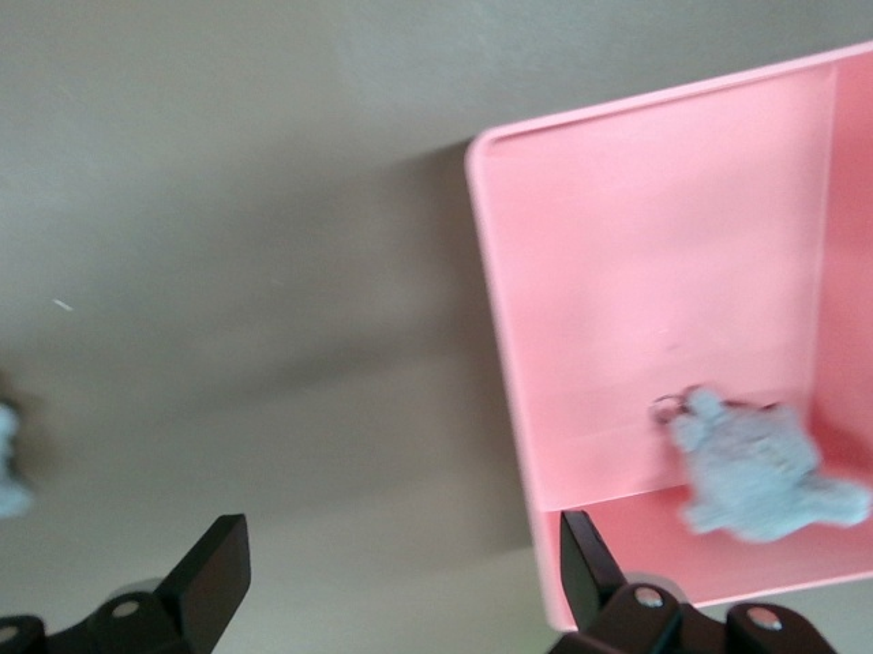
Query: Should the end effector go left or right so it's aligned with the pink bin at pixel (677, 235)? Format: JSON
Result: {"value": "right"}
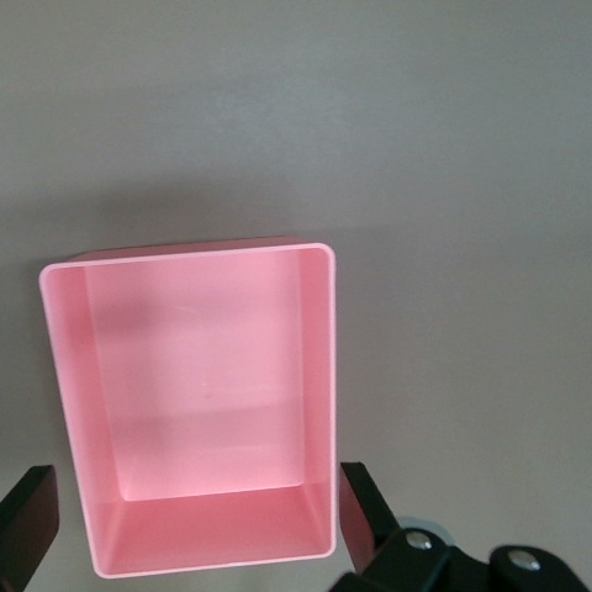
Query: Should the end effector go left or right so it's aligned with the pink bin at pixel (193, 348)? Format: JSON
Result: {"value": "left"}
